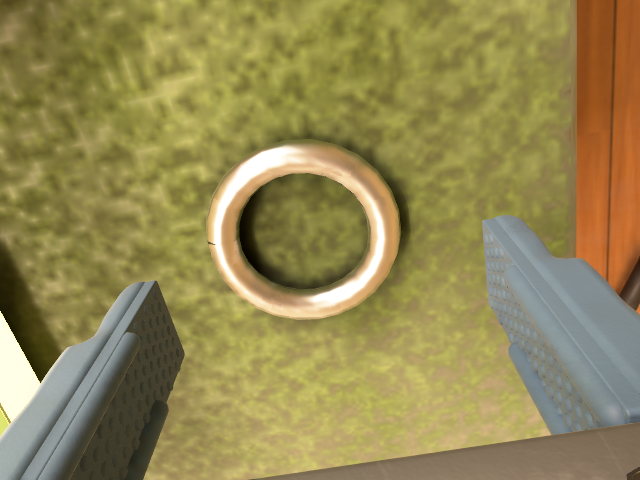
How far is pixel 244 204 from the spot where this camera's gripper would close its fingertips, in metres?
0.049

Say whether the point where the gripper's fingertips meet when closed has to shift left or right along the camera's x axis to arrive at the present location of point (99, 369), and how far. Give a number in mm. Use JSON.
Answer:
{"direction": "left", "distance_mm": 50}

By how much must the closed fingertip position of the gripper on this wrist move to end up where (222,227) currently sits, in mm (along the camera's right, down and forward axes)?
(-36, -20, 29)

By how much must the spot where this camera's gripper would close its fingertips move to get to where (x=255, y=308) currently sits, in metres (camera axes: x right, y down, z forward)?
(-0.028, 0.013, 0.057)

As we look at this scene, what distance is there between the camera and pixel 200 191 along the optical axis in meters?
0.188

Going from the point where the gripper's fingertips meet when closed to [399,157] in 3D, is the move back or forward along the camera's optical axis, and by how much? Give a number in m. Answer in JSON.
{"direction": "forward", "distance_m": 0.030}

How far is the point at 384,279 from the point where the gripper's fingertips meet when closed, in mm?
46

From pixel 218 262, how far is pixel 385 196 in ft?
0.214

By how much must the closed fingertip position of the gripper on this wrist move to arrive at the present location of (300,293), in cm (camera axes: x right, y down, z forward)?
(-0.9, 0.6, 4.5)

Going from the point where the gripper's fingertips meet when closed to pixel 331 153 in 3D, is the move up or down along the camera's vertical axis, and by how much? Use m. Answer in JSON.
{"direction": "up", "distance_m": 0.044}

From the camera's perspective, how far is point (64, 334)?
0.215 metres

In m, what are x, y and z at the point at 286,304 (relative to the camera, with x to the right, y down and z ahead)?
(-0.013, 0.025, 0.195)

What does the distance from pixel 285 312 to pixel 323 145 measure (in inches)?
2.60

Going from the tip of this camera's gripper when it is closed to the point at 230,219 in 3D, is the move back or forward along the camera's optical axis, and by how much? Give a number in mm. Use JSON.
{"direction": "forward", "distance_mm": 28}

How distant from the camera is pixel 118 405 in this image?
0.380 feet

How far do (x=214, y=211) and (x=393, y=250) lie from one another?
6.6 centimetres

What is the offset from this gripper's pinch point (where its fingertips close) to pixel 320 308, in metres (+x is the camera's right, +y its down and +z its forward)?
(-0.001, 0.011, 0.043)

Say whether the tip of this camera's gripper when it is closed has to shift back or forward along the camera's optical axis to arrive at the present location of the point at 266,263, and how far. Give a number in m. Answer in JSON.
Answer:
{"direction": "forward", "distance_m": 0.048}

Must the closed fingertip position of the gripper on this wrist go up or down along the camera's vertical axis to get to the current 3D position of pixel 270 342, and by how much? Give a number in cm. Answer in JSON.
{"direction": "down", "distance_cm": 2.8}

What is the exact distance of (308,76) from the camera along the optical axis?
17.1 centimetres
